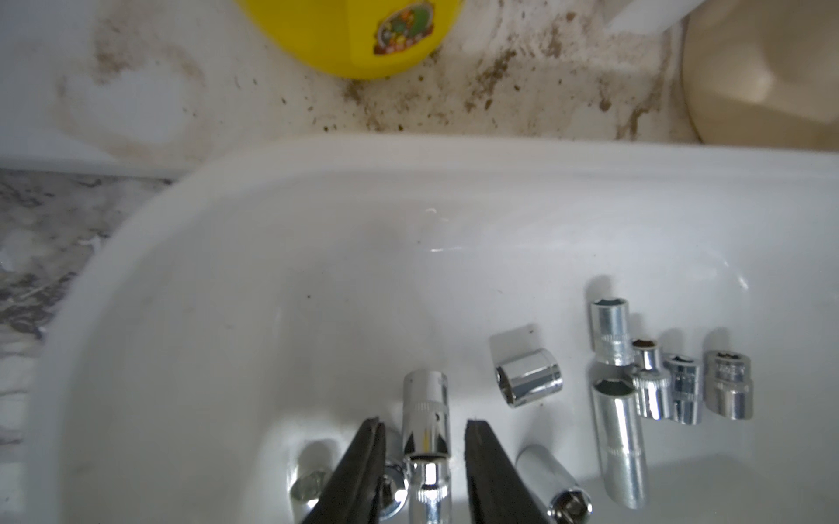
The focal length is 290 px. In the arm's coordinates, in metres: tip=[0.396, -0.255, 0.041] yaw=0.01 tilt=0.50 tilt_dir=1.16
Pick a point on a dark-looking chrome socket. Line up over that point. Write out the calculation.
Dark-looking chrome socket: at (528, 377)
Where the gripper would land: (413, 407)
Offset right in the image: about 0.046 m
Offset up in the image: about 0.009 m
Image right, in the arm's axes = (cos(yaw), sin(yaw)) = (cos(0.01), sin(0.01)) = (1.000, 0.010)
Image up, in the arm's axes = (-sin(yaw), cos(yaw)) = (-0.010, 1.000)
Move = offset right * image right + offset up * image up = 0.046 * (1.000, 0.010) + 0.009 * (-0.010, 1.000) = (0.046, 0.009) m
Target = tip + move = (0.396, -0.255) + (0.046, 0.009) = (0.442, -0.246) m
Length of the move = sqrt(0.046^2 + 0.009^2) = 0.047 m
Lined up before the move (within 0.02 m)? 0.047 >= 0.02, so no
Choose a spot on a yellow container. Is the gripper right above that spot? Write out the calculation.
Yellow container: at (356, 39)
Where the gripper would land: (413, 407)
Offset right in the image: about -0.020 m
Offset up in the image: about 0.100 m
Image right, in the arm's axes = (cos(yaw), sin(yaw)) = (cos(0.01), sin(0.01)) = (1.000, 0.010)
Image up, in the arm's axes = (-sin(yaw), cos(yaw)) = (-0.010, 1.000)
Move = offset right * image right + offset up * image up = -0.020 * (1.000, 0.010) + 0.100 * (-0.010, 1.000) = (-0.021, 0.100) m
Target = tip + move = (0.396, -0.255) + (-0.021, 0.100) = (0.375, -0.155) m
Length of the move = sqrt((-0.021)^2 + 0.100^2) = 0.102 m
Lined up (within 0.02 m)? 0.102 >= 0.02, so no
